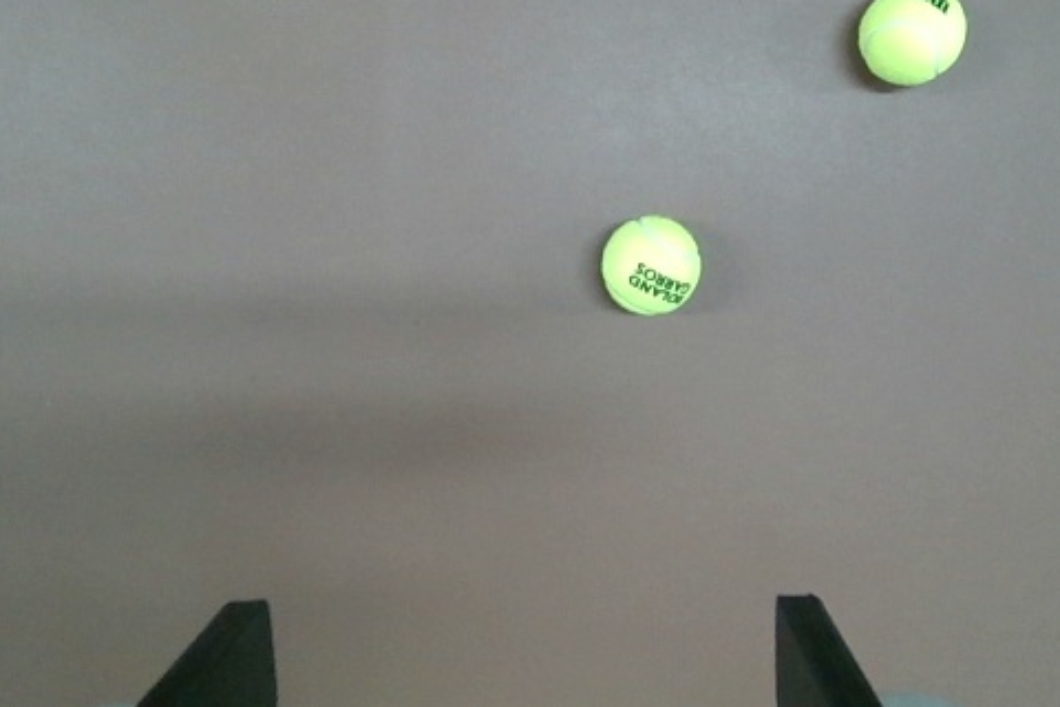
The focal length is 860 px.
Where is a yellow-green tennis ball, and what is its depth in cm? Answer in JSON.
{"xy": [913, 32], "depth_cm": 56.5}
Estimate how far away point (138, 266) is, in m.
0.625
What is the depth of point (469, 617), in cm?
66.9
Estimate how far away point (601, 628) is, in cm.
67.1
